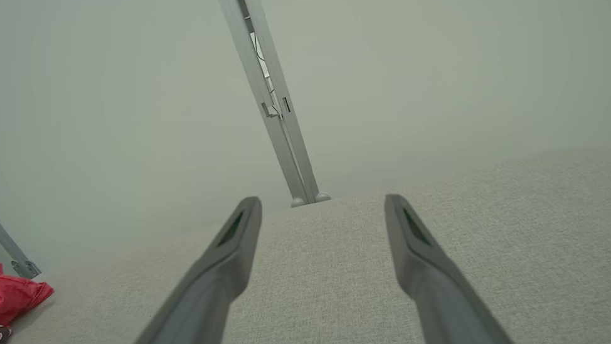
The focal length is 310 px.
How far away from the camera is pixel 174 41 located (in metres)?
0.70

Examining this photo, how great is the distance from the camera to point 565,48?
1.987 ft

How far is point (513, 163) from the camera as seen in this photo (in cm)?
43.9

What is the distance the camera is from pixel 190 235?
0.53 metres

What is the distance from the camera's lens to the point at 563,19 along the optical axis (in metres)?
0.59

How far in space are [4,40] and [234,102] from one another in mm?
581

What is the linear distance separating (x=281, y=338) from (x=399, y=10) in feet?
2.03

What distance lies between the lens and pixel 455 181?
1.428 ft

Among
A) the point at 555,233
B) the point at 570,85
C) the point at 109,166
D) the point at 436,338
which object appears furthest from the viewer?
the point at 109,166

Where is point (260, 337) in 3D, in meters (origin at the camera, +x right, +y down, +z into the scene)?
(-0.041, 0.152, 0.281)

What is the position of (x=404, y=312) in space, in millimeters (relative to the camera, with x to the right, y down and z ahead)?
(85, 121, 261)

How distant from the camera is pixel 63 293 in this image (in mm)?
472

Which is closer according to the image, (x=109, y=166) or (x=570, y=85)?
(x=570, y=85)

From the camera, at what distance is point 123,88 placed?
2.470ft

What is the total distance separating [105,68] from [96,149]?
8.80 inches

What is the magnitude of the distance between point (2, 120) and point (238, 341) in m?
0.97

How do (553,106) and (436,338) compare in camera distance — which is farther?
(553,106)

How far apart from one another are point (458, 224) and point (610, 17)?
0.60 m

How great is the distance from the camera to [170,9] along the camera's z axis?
2.198ft

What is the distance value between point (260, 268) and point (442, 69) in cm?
55.5

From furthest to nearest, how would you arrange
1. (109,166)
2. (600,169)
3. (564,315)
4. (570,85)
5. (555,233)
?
(109,166), (570,85), (600,169), (555,233), (564,315)

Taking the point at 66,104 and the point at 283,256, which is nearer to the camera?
the point at 283,256

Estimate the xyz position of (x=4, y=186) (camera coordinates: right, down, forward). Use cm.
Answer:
(-90.2, 4.2, 91.7)
